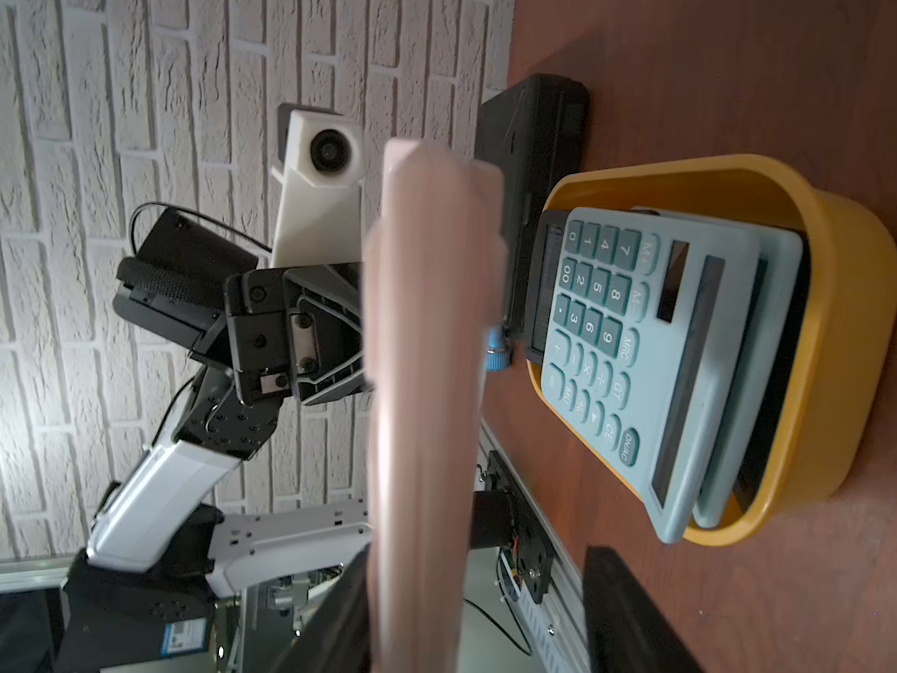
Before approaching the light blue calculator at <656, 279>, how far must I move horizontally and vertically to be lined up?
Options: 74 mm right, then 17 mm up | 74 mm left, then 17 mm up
74 mm right, then 17 mm up
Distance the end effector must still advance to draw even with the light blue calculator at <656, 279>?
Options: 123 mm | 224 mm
123 mm
